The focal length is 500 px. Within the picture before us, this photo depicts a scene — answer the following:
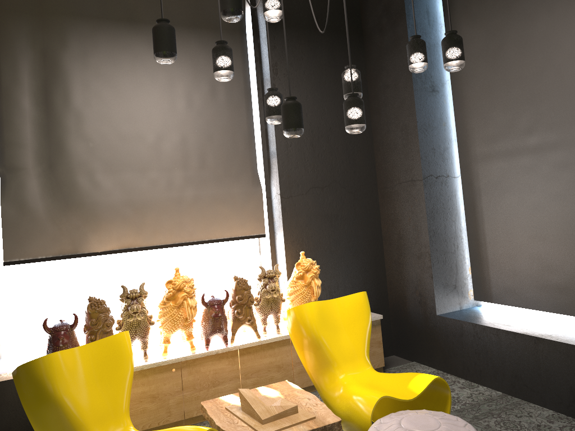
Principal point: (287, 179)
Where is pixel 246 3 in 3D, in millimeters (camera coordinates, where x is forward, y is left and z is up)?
(4976, 413, 1769)

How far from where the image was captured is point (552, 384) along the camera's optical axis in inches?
134

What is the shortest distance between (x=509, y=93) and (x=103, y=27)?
136 inches

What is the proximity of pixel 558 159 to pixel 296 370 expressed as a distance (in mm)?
2642

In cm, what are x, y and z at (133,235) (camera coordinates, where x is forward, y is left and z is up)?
(421, 130, -47)

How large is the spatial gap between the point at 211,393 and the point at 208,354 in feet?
0.99

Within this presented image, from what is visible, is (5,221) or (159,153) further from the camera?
(159,153)

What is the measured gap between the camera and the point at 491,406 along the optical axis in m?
3.58

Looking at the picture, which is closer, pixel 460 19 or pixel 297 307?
pixel 297 307

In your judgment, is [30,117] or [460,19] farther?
[460,19]

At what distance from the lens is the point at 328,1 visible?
311cm

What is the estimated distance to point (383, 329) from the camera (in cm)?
496

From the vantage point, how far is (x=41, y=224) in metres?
3.90

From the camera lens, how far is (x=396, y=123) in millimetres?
4771

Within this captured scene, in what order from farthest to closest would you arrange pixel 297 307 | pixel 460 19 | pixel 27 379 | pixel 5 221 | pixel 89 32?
1. pixel 460 19
2. pixel 89 32
3. pixel 5 221
4. pixel 297 307
5. pixel 27 379

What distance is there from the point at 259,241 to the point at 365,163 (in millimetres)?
1331

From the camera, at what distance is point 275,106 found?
3.19 m

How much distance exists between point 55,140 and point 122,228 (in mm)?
891

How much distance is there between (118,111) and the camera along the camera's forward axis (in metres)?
4.24

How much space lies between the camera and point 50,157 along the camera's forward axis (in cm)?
397

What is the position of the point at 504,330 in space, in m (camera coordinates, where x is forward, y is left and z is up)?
(3.75, -1.64, -1.14)

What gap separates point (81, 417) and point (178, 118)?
2587mm

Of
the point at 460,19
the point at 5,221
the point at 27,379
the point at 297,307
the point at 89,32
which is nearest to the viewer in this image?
the point at 27,379
